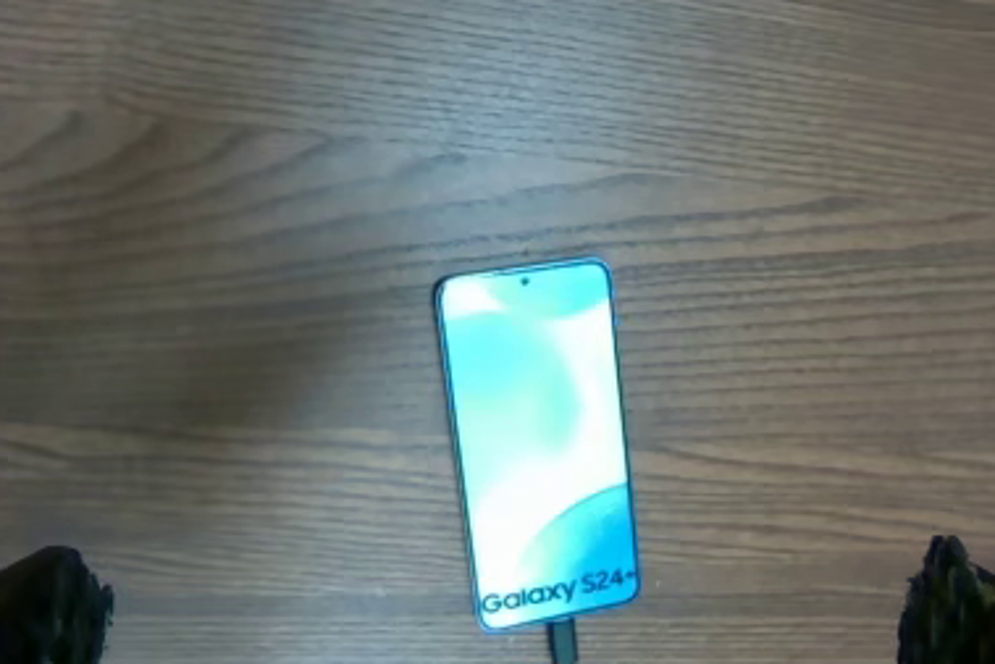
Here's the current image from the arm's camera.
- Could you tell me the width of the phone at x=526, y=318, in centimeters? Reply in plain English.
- To grasp the phone at x=526, y=318, the gripper must open about 7.4 centimeters.
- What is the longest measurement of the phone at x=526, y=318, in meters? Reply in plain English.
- The span of the phone at x=526, y=318 along its longest direction is 0.159 meters.
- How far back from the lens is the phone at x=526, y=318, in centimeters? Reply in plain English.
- The phone at x=526, y=318 is at a depth of 36.1 centimeters.
